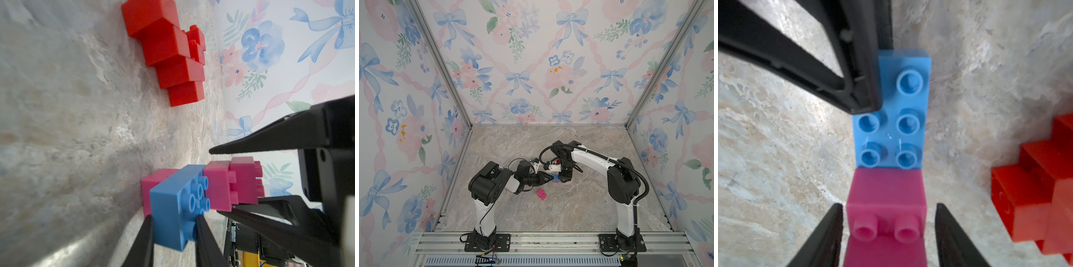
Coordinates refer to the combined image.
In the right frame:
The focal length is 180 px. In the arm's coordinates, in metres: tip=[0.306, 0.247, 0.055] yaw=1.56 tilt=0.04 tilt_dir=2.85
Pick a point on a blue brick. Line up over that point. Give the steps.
Blue brick: pixel (908, 103)
Spot straight below the gripper: (893, 157)
Error right in the image ~ 0.005 m
Error up in the image ~ 0.057 m
Image right, in the arm's axes = (cos(yaw), sin(yaw)) = (cos(1.56), sin(1.56)) = (0.011, 1.000)
Image up, in the arm's axes = (-sin(yaw), cos(yaw)) = (-1.000, 0.011)
Move = error right * image right + error up * image up = 0.005 * (0.011, 1.000) + 0.057 * (-1.000, 0.011) = (-0.057, 0.006) m
Goal = tip + move = (0.306, 0.247) + (-0.057, 0.006) = (0.249, 0.253) m
Length of the move = sqrt((-0.057)**2 + 0.006**2) = 0.057 m
Lined up to begin with (within 0.02 m)? 0.057 >= 0.02, so no
